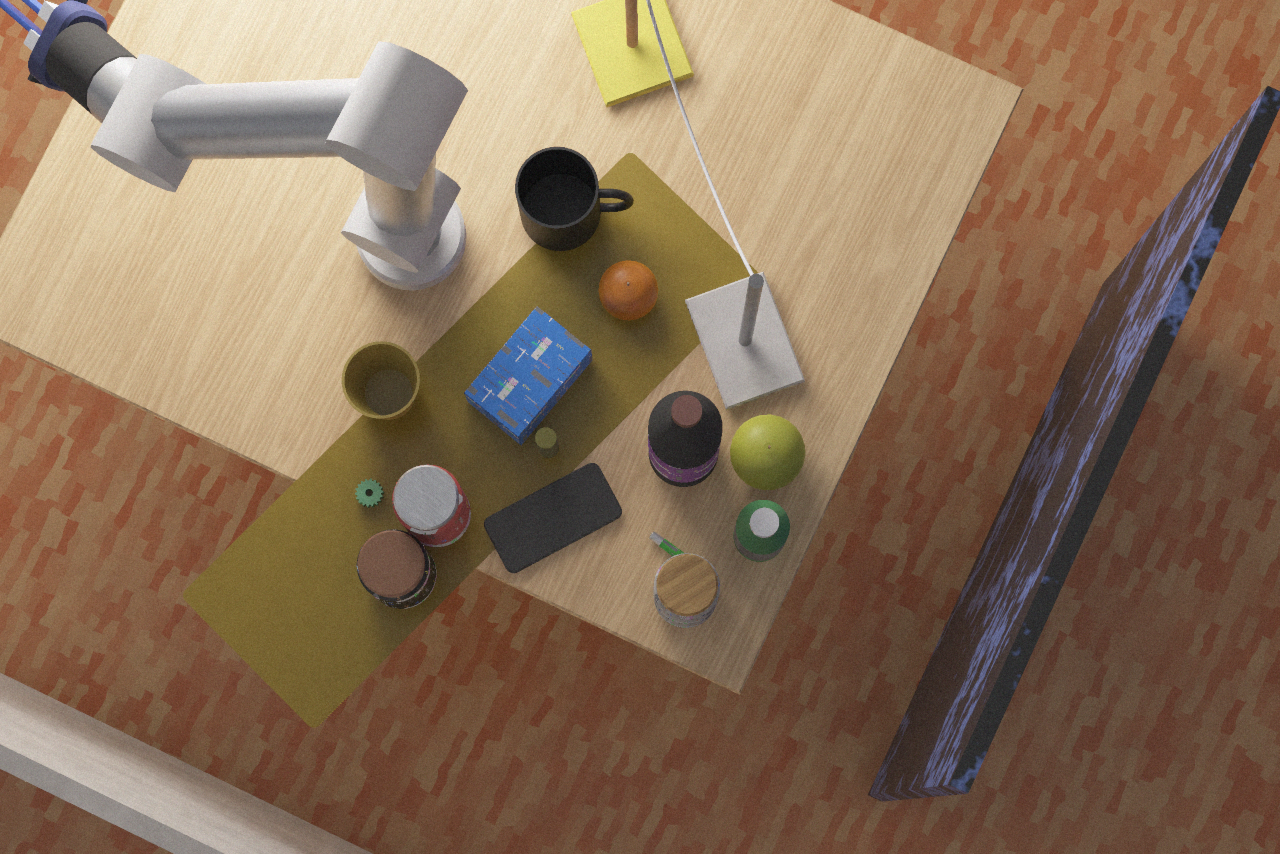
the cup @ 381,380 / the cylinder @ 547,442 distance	0.2 m.
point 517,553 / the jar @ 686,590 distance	0.2 m.
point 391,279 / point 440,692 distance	0.8 m.
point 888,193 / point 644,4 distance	0.3 m.
